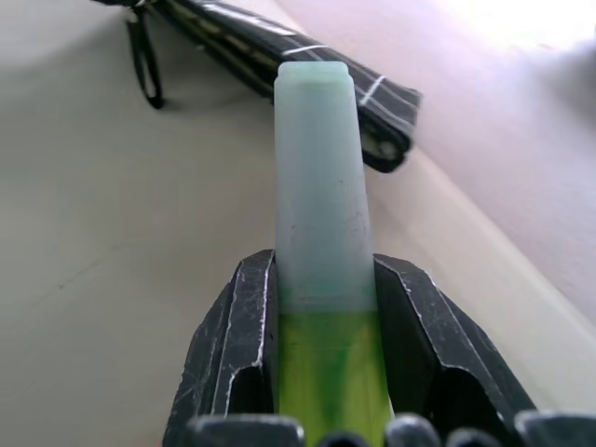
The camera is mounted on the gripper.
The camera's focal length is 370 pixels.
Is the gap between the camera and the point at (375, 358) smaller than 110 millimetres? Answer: yes
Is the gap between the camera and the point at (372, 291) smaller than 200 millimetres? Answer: yes
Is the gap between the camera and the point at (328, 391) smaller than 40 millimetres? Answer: no
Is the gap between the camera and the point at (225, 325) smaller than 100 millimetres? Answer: yes
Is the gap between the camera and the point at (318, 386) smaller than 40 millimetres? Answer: no
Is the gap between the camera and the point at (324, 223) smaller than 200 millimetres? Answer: yes
